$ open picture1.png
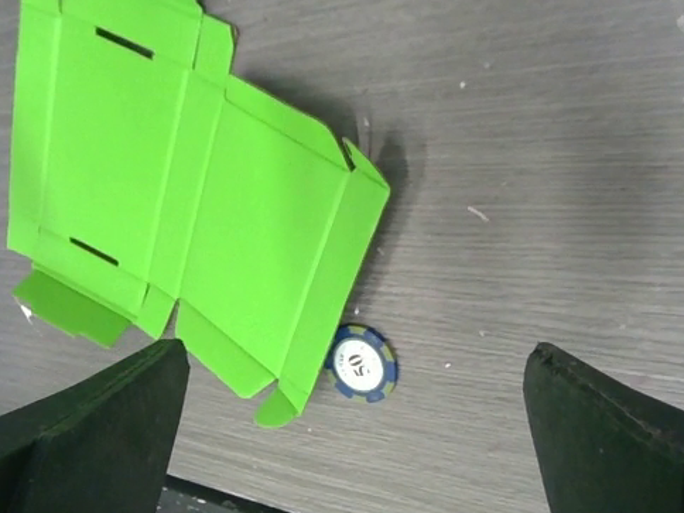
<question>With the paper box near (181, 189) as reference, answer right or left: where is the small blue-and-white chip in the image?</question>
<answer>Right</answer>
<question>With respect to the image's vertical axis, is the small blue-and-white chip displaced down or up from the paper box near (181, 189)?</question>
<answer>Down</answer>
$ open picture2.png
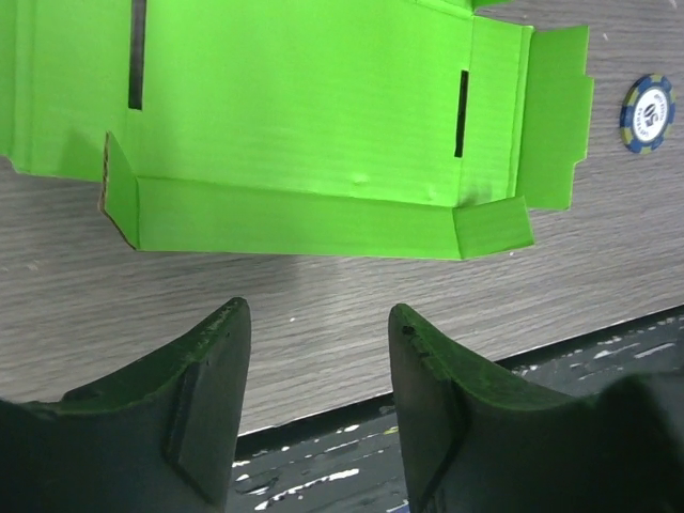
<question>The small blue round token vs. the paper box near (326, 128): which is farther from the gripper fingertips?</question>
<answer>The small blue round token</answer>
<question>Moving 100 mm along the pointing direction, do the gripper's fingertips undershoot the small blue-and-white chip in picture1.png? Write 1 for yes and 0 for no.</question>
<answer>0</answer>
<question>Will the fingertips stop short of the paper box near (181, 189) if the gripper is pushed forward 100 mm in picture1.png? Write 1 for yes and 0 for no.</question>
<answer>1</answer>
